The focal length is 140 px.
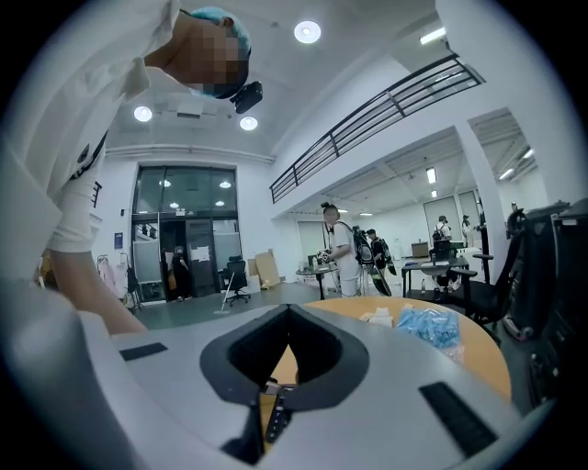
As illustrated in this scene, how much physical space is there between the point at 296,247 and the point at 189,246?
351.7cm

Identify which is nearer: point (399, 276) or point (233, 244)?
point (399, 276)

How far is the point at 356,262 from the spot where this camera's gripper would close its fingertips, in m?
1.434

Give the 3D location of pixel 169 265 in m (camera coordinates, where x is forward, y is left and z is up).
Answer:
(3.167, 3.591, -0.914)

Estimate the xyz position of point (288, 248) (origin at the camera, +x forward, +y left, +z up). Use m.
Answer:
(4.902, 0.179, -0.505)

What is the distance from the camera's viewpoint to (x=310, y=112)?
9.952 ft

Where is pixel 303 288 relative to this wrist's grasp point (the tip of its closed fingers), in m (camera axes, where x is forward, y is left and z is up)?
(3.677, -0.281, -1.499)

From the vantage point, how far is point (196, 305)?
2.838m

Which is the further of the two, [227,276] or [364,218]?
[364,218]

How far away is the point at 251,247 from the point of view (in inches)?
166.55

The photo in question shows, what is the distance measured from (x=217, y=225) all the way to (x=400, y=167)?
5068mm

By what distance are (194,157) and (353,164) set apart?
15.061 ft

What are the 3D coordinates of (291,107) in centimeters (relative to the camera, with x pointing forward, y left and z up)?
(314.2, 6.5, 359.4)

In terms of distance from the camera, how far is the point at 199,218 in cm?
379.0

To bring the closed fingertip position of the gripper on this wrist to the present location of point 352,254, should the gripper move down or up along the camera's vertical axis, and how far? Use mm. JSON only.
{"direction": "down", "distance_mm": 162}

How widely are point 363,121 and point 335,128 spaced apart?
0.622m

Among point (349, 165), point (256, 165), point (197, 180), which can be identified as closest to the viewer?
point (349, 165)

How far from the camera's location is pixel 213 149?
3615 millimetres

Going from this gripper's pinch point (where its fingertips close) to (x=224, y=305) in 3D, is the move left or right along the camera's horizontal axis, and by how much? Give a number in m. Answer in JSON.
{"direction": "left", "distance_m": 1.614}

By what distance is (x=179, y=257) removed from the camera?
3349mm

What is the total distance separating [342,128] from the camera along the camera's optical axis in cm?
246.6

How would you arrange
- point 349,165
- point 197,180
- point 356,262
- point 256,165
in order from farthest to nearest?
1. point 256,165
2. point 197,180
3. point 349,165
4. point 356,262

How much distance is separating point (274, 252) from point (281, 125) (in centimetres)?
423.1

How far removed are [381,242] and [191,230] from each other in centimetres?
498.0

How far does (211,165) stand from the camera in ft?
13.078

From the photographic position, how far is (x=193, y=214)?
3.691 m

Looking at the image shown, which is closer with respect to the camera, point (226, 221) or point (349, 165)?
point (349, 165)
